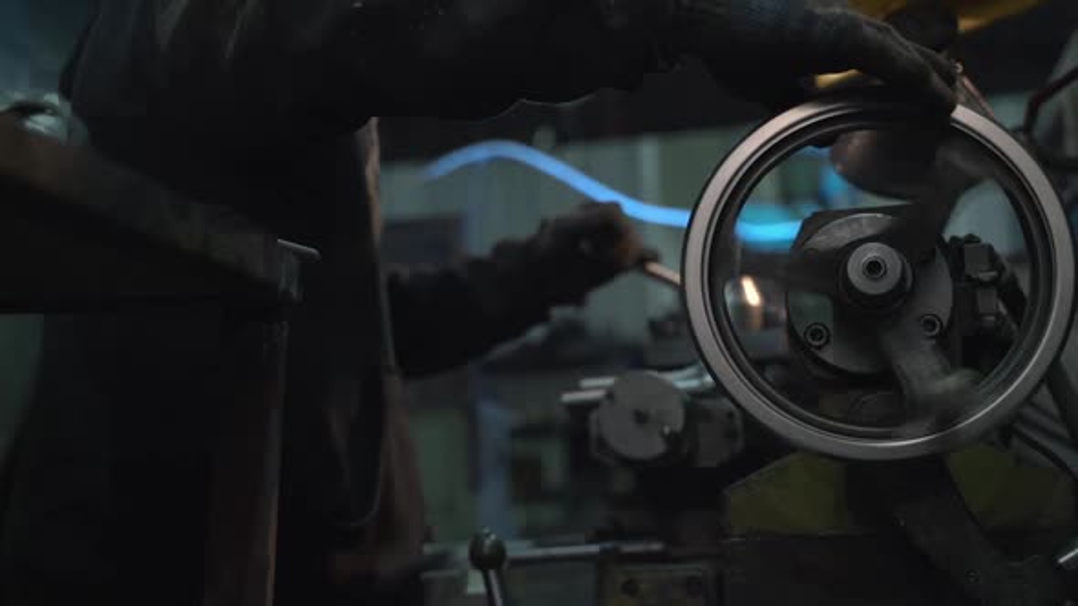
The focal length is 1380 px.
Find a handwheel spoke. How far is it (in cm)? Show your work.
Pixel: (925, 375)
Edges: (885, 325), (958, 417)
Size in pixels = sqrt((958 - 885)^2 + (417 - 325)^2) = 117 px
Real size ≈ 8.4 cm
Distance from the camera = focal length * real size / size in pixels = 1380 * 8.4 / 117 = 99.1 cm
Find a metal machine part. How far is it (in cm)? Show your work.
Pixel: (658, 420)
Edges: (563, 404), (742, 431)
Size in pixels = sqrt((742 - 563)^2 + (431 - 404)^2) = 181 px
Real size ≈ 16.1 cm
Distance from the camera = focal length * real size / size in pixels = 1380 * 16.1 / 181 = 122.8 cm
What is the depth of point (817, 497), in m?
1.043
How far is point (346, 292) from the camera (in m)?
1.284
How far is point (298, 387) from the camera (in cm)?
123.0
